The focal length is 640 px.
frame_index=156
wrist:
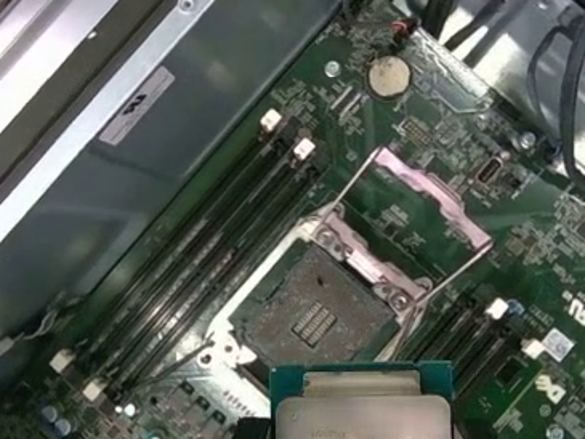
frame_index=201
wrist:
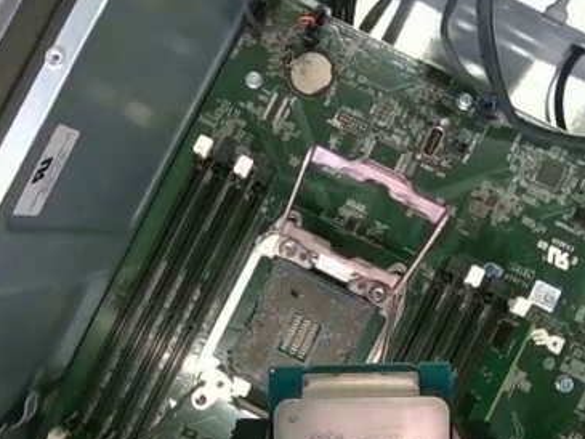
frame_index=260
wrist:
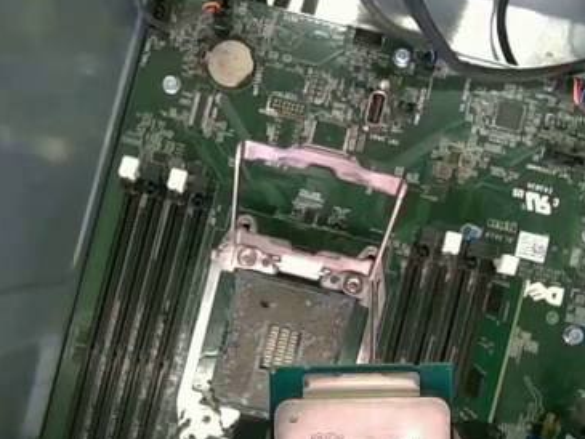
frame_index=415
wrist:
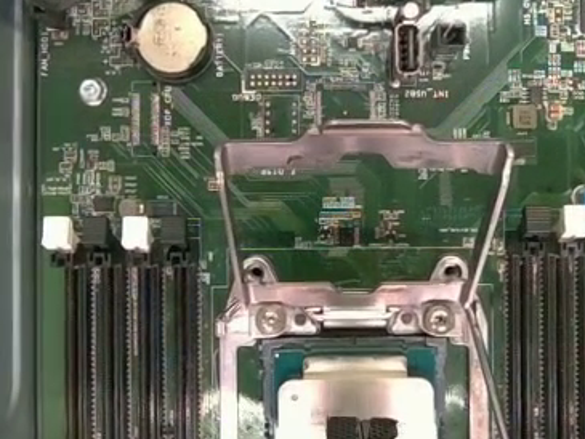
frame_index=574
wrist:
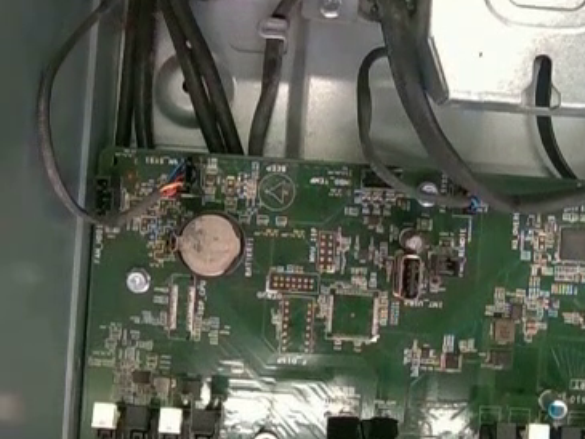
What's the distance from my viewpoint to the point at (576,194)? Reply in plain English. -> The estimated depth of the point at (576,194) from the camera is 0.201 m.
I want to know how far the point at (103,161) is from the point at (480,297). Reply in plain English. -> The actual distance between the point at (103,161) and the point at (480,297) is close to 0.134 m.
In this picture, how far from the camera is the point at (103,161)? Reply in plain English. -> In camera coordinates, the point at (103,161) has a depth of 0.214 m.
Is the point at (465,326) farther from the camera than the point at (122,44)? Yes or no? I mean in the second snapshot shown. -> yes
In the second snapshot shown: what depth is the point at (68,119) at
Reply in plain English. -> The range from the camera to the point at (68,119) is 0.190 m.
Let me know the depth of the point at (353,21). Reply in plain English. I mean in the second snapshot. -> The z-distance from the camera to the point at (353,21) is 0.314 m.
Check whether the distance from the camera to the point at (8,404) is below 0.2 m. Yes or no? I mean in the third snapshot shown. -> no
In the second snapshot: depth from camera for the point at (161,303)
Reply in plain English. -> The point at (161,303) is at a depth of 0.302 m.
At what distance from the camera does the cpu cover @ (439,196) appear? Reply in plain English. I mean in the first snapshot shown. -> From the lens, the cpu cover @ (439,196) is about 0.303 m away.
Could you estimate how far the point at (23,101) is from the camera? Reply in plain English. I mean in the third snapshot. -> The camera's distance to the point at (23,101) comes out to 0.195 m.
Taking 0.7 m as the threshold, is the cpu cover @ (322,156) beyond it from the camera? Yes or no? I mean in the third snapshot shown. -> no
